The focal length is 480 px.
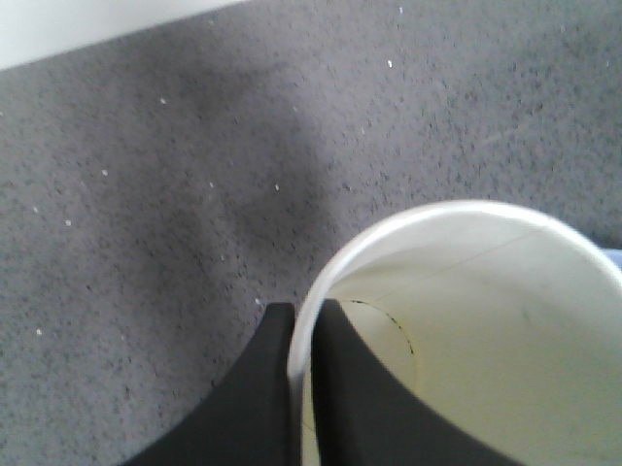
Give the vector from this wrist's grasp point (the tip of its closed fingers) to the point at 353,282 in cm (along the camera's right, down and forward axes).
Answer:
(1.6, -0.8, 3.5)

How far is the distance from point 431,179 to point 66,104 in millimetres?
280

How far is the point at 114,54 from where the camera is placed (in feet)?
1.25

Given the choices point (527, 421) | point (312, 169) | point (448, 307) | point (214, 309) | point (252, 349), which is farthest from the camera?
point (312, 169)

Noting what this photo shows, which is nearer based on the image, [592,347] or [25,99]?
[592,347]

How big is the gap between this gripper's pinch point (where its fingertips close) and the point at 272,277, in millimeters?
213

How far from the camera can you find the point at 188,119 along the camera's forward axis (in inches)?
14.39

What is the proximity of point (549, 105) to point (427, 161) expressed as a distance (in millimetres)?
110

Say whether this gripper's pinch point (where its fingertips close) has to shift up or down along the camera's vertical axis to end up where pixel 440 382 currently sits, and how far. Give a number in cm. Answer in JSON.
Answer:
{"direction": "down", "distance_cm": 2.9}

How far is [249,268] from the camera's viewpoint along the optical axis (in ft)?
1.09

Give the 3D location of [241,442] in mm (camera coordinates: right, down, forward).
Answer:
(-8, 30, 63)

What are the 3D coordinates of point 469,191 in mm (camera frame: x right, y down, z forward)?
(122, -16, 354)

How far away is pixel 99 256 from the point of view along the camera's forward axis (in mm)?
333

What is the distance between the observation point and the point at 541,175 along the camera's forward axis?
1.182 feet

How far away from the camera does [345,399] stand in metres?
0.07

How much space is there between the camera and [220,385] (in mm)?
80

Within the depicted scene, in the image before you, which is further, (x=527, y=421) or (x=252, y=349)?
(x=527, y=421)

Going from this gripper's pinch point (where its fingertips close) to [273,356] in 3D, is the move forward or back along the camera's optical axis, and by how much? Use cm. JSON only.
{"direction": "back", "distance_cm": 3.2}

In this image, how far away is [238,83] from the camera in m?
0.38

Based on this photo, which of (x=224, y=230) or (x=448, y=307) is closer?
(x=448, y=307)

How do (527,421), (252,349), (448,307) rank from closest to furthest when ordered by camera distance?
(252,349)
(527,421)
(448,307)

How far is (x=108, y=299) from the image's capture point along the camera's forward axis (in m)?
0.33

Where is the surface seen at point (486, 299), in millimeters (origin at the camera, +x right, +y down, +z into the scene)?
(51, 24, 134)

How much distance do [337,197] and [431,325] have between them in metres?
0.19

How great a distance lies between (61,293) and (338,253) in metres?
0.28

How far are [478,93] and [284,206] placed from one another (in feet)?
0.58

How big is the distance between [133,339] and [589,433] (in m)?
0.27
